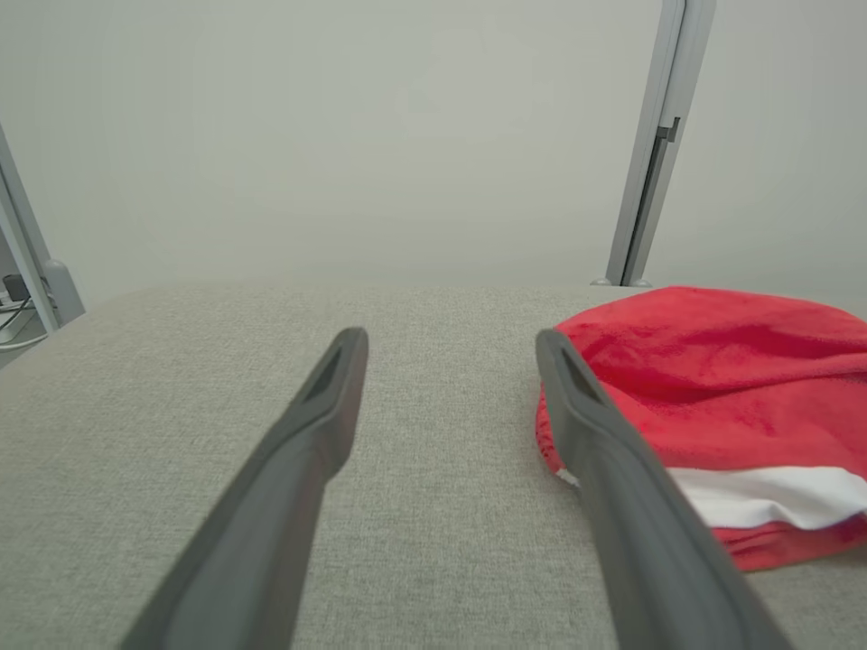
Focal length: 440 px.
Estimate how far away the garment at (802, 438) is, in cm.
21.3
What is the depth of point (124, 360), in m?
0.320
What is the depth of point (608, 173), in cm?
67.5
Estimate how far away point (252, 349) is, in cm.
33.0
